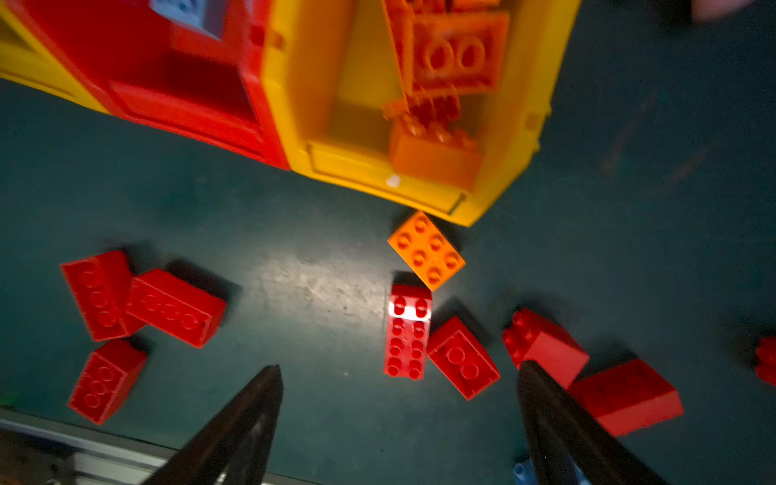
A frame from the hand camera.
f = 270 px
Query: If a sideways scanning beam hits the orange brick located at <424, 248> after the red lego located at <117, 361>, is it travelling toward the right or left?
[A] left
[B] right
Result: B
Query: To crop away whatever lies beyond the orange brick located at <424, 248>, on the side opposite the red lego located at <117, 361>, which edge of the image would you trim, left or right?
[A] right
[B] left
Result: A
